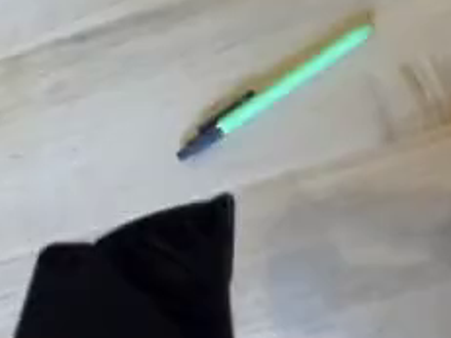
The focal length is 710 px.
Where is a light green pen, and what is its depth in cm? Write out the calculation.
Position in the image: (252, 104)
Edges: (178, 153), (370, 25)
Apparent size = sqrt((370 - 178)^2 + (153 - 25)^2) = 231 px
Real size: about 14.7 cm
Depth = focal length * real size / apparent size = 710 * 14.7 / 231 = 45.2 cm
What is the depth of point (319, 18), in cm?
46.4
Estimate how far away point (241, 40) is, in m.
0.47
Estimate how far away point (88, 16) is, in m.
0.50
